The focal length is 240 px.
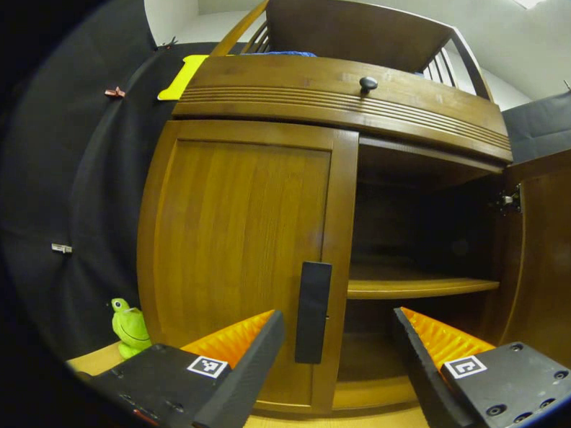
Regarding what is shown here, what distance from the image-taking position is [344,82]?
277mm

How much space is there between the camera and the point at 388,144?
269mm

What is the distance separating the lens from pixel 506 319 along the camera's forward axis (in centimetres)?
18.6

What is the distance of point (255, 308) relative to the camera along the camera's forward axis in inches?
10.00

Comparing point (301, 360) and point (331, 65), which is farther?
point (331, 65)

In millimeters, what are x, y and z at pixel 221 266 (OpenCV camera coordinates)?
(-78, 69, 261)

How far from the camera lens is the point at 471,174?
301 mm

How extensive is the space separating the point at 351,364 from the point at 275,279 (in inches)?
16.11

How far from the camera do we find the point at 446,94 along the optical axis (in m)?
0.262

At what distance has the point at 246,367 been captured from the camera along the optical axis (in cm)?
8.3

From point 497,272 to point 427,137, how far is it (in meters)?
0.272

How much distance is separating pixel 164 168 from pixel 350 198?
24.2 centimetres

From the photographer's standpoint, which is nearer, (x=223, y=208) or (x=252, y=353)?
(x=252, y=353)

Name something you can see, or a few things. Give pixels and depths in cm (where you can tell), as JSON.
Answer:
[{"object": "small green frog toy", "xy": [130, 327]}, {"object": "brown wooden shoe cabinet", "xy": [425, 230], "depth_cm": 53.1}]

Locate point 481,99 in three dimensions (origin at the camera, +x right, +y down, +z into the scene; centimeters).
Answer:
(34.4, -24.2, 25.6)

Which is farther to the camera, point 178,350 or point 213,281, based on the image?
point 213,281

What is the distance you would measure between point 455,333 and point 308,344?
18.6cm

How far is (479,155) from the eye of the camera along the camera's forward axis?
0.819 feet
